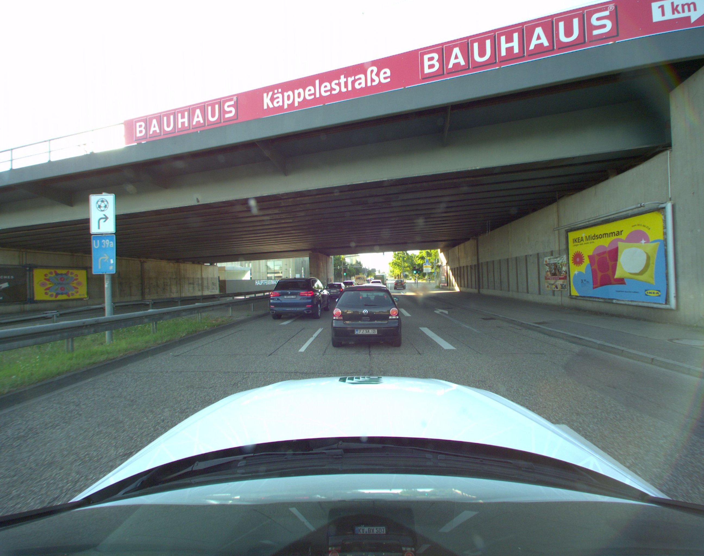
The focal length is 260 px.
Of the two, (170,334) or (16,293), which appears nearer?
(170,334)

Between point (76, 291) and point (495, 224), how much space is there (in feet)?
116

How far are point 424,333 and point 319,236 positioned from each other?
15170mm

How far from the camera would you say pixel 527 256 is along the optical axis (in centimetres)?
1380

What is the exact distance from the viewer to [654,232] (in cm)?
720

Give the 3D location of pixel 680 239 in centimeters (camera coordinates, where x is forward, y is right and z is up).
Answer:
(668, 821, 93)

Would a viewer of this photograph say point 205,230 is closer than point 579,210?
No

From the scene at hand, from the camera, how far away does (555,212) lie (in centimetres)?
1152

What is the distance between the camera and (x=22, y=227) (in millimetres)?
14226

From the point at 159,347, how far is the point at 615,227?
43.7 feet

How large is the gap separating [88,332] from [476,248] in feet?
72.6

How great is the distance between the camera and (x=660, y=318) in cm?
723

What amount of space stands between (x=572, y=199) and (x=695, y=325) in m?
6.01

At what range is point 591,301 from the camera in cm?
964

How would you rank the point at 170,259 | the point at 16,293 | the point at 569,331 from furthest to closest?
the point at 170,259 > the point at 16,293 > the point at 569,331

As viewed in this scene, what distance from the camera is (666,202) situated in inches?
269

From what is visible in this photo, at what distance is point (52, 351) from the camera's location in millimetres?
5181

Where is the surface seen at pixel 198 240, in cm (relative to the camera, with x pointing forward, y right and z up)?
(2025, -1217, 273)

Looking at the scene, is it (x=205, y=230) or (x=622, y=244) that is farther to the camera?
(x=205, y=230)

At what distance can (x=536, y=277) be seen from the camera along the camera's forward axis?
517 inches

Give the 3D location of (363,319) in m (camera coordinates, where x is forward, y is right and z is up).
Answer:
(5.64, 0.14, -0.92)

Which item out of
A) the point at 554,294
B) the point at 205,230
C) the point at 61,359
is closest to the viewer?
the point at 61,359

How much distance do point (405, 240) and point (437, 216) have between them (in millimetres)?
9963
